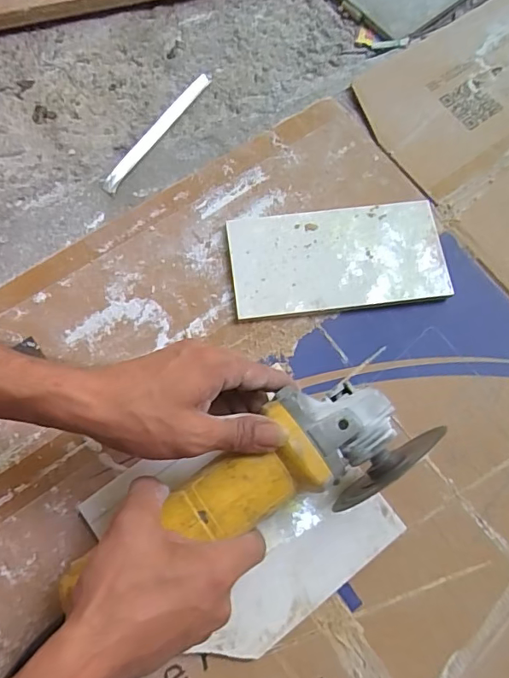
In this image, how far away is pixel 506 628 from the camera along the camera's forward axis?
0.39 metres

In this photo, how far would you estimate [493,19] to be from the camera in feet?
1.89

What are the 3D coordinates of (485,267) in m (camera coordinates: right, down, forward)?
(0.222, -0.069, 0.483)

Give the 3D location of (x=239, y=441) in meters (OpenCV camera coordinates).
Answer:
(-0.010, 0.068, 0.333)

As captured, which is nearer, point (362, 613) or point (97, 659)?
point (97, 659)

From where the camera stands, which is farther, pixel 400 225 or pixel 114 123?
pixel 114 123

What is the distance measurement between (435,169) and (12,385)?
445 millimetres

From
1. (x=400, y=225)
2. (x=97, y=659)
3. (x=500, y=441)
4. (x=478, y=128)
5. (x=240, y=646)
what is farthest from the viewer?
(x=478, y=128)

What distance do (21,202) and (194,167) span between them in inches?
6.95

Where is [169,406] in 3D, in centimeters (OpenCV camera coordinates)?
(-5.3, 4.1, 31.1)

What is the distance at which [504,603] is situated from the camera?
0.40 meters

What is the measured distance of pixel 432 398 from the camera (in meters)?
0.44

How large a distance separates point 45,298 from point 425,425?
1.170ft

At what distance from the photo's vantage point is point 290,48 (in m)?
0.58

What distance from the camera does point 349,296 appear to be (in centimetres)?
45.6

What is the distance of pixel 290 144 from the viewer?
0.52 m

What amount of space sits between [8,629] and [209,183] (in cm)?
41.8

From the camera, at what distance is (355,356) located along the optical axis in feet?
1.49

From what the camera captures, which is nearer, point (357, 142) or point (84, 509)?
point (84, 509)

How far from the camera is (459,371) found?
0.45m

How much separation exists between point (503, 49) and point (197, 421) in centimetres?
54.8

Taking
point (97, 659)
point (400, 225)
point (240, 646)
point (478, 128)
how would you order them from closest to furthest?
point (97, 659) → point (240, 646) → point (400, 225) → point (478, 128)

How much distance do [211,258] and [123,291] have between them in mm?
88
